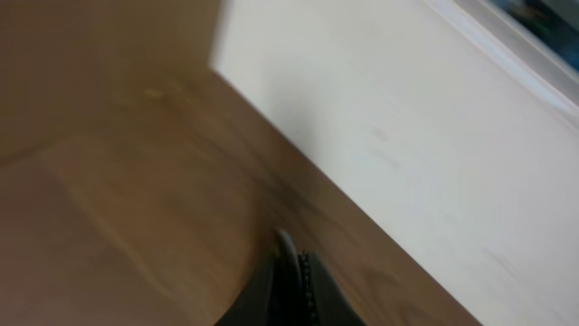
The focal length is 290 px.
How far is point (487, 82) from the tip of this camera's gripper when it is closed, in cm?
37.2

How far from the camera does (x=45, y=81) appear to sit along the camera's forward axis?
1.283 feet

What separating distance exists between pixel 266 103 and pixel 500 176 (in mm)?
413

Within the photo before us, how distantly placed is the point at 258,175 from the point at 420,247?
345 mm

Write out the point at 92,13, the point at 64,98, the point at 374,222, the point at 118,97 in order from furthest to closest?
the point at 374,222
the point at 118,97
the point at 64,98
the point at 92,13

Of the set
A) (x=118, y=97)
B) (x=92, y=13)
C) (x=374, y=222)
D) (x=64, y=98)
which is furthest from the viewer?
(x=374, y=222)

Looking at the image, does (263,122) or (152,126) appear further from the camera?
(263,122)

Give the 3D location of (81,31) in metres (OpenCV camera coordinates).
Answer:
(-0.276, -0.173, 0.382)

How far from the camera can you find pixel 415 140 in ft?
1.472

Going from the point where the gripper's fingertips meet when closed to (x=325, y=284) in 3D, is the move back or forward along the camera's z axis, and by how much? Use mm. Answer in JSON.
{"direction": "back", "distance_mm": 26}

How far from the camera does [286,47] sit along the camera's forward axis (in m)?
0.489

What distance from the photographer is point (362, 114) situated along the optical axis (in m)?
0.477

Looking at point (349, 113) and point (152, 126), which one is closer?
point (349, 113)

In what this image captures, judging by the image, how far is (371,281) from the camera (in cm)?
53.8

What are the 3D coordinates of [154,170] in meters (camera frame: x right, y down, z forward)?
(-0.227, 0.012, 0.484)

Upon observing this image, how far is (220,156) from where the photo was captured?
0.545m

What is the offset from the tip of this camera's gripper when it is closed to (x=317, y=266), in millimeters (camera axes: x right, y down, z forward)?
(8, -6, -16)

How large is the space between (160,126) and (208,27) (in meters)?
0.202

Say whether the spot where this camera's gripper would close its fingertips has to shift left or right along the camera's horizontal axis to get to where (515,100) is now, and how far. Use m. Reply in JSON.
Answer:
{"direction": "right", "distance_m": 0.266}

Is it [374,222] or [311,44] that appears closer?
[311,44]

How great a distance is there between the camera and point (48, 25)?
34.8 cm

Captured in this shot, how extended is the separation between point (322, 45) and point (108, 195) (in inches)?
15.60

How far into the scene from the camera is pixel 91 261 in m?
0.392

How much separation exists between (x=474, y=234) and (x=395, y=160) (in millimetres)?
179

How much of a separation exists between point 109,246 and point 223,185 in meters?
0.192

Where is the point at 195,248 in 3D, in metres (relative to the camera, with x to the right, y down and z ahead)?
(-0.147, 0.131, 0.450)

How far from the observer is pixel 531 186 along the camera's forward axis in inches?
15.27
